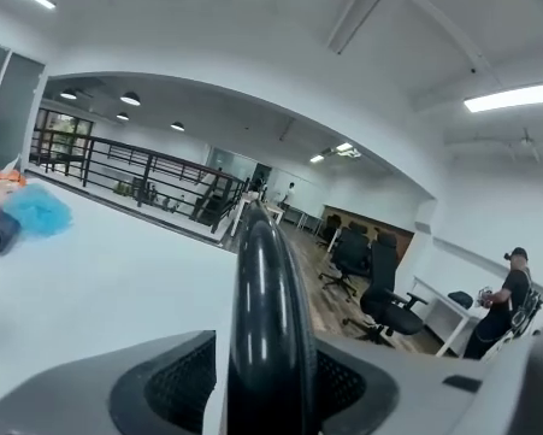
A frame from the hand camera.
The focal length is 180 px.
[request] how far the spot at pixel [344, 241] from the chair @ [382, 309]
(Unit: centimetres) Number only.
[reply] 150
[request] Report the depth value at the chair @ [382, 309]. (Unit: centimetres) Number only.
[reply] 135
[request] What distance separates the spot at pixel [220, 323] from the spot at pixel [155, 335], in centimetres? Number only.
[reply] 11
